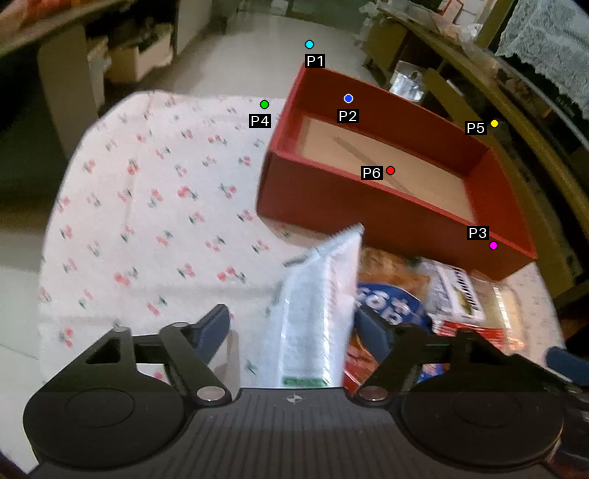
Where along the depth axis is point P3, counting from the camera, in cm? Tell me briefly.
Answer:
20.2 cm from the camera.
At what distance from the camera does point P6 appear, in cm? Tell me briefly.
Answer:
Close to 30.2 cm.
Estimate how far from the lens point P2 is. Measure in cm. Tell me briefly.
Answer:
The depth is 29.4 cm.
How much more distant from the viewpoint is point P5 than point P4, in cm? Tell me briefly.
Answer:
Around 12.3 cm, I think.
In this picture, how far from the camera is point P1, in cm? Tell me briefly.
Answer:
131.4 cm from the camera.
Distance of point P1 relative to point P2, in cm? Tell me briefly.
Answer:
145.7 cm or so.
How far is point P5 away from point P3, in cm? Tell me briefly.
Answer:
approx 43.5 cm
